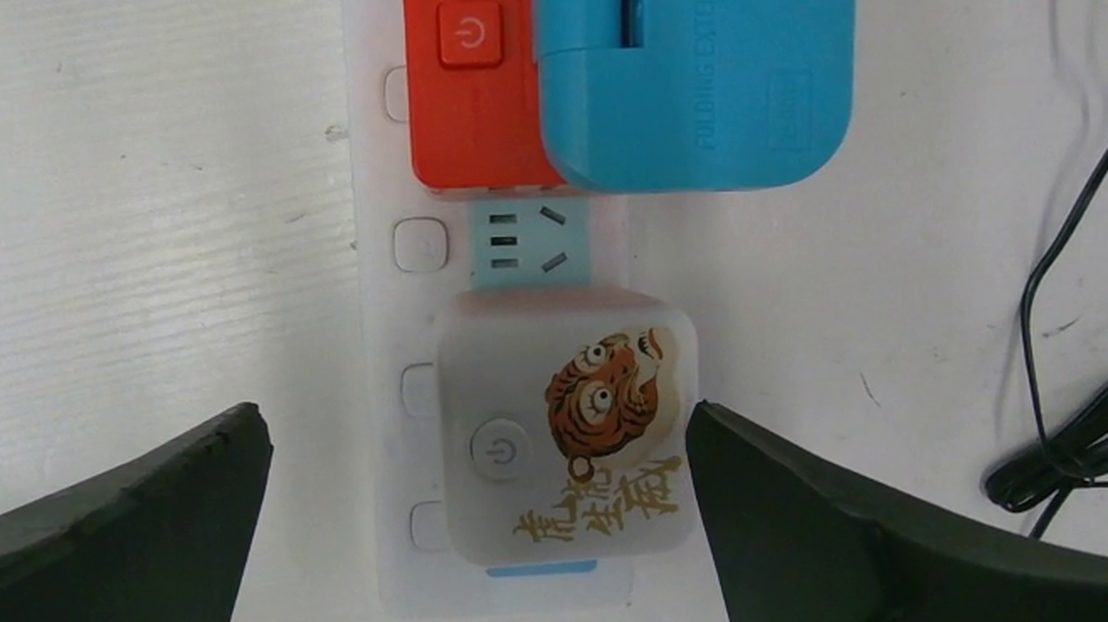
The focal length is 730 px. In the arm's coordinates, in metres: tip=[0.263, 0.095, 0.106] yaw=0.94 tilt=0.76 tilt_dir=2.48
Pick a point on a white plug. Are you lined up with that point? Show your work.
White plug: pixel (565, 362)
Where the gripper would land if lowered vertically: (478, 417)
Gap right in the image ≈ 0.018 m
Gap up in the image ≈ 0.012 m
Image right, in the arm's axes = (cos(yaw), sin(yaw)) = (cos(0.94), sin(0.94)) = (0.590, 0.808)
Image up, in the arm's axes = (-sin(yaw), cos(yaw)) = (-0.808, 0.590)
Move = gap right × image right + gap up × image up = 0.018 × (0.590, 0.808) + 0.012 × (-0.808, 0.590) = (0.001, 0.022) m
Target = tip + move = (0.263, 0.095) + (0.001, 0.022) = (0.264, 0.117) m
Distance to move = √(0.001² + 0.022²) = 0.022 m
Lined up (within 0.02 m)? 0.022 ≥ 0.02, so no
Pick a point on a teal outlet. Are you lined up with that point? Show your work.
Teal outlet: pixel (530, 236)
Where the gripper would land if lowered vertically: (478, 417)
Gap right in the image ≈ 0.015 m
Gap up in the image ≈ 0.039 m
Image right, in the arm's axes = (cos(yaw), sin(yaw)) = (cos(0.94), sin(0.94)) = (0.590, 0.808)
Image up, in the arm's axes = (-sin(yaw), cos(yaw)) = (-0.808, 0.590)
Move = gap right × image right + gap up × image up = 0.015 × (0.590, 0.808) + 0.039 × (-0.808, 0.590) = (-0.023, 0.035) m
Target = tip + move = (0.263, 0.095) + (-0.023, 0.035) = (0.240, 0.130) m
Distance to move = √((-0.023)² + 0.035²) = 0.042 m
Lined up (within 0.02 m)? 0.042 ≥ 0.02, so no
